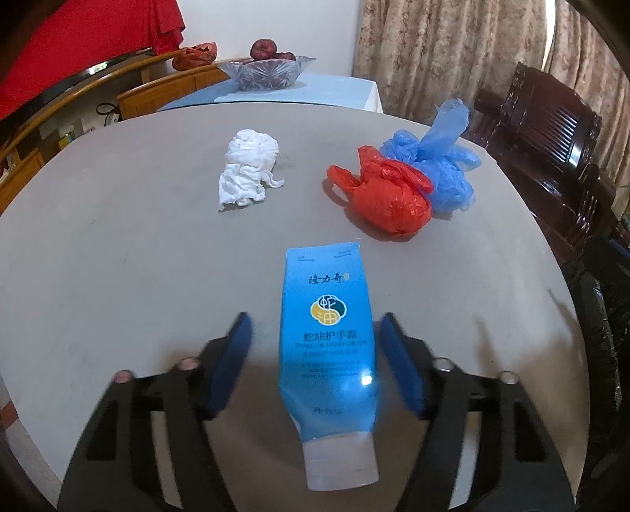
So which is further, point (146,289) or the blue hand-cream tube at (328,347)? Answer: Depth comparison of point (146,289) and the blue hand-cream tube at (328,347): the farther is point (146,289).
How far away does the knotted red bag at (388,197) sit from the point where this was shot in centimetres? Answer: Relative to the camera, the knotted red bag at (388,197) sits at a depth of 15.1 cm.
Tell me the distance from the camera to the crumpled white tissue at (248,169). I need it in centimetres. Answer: Relative to the camera, the crumpled white tissue at (248,169) sits at a depth of 17.7 cm.
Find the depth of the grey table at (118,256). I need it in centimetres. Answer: The z-distance from the camera to the grey table at (118,256) is 14.3 cm.
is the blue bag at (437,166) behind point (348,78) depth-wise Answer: no
